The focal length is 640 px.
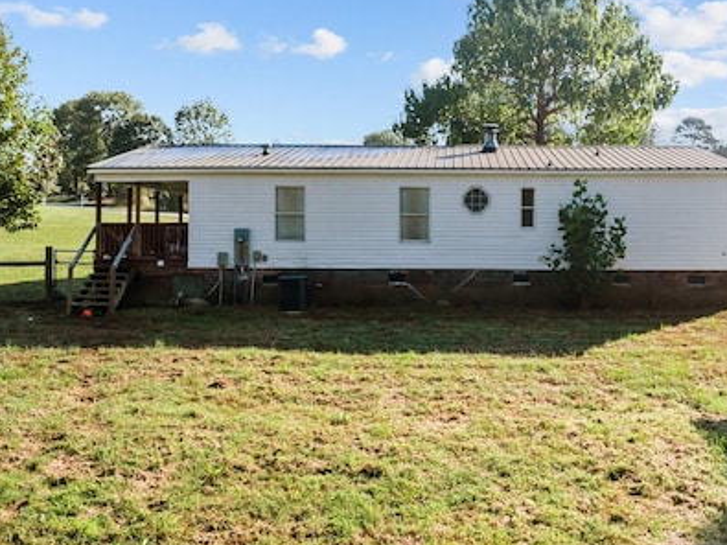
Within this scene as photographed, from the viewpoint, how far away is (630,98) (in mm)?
26865

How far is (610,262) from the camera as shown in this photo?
530 inches

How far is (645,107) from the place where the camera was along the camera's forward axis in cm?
2771

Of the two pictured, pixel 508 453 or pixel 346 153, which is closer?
pixel 508 453

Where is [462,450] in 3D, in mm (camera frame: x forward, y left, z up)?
(6286, -981, -1711)

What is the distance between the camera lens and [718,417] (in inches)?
275

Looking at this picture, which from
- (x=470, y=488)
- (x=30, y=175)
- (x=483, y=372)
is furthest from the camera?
(x=30, y=175)

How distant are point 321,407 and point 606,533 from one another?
3.71m

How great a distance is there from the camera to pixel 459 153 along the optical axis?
15802 mm

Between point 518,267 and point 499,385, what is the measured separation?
6.28 m

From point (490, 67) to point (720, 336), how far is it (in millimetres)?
20716

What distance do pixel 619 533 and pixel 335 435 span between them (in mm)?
2976

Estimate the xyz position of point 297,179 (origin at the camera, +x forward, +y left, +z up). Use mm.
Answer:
(14611, 1448, 2112)

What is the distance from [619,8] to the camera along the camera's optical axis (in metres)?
28.6

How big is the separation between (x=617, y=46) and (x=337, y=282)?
68.6 ft

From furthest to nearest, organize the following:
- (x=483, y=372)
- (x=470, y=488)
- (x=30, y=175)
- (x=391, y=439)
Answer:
(x=30, y=175), (x=483, y=372), (x=391, y=439), (x=470, y=488)

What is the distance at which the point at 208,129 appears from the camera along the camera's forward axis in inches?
2111

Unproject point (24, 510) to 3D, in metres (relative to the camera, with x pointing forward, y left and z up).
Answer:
(5.44, 2.57, -1.81)

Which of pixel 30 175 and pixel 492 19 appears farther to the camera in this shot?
pixel 492 19

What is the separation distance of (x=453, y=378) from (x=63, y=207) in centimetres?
5036

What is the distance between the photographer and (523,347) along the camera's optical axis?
10.4 meters

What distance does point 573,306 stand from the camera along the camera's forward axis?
13897 mm

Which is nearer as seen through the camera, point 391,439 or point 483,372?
point 391,439
